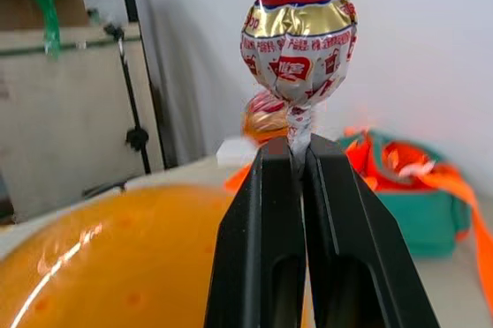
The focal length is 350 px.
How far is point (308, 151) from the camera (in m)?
0.09
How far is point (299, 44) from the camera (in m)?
0.08
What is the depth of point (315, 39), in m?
0.08
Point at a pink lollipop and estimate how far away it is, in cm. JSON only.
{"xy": [299, 45], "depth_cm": 7.8}
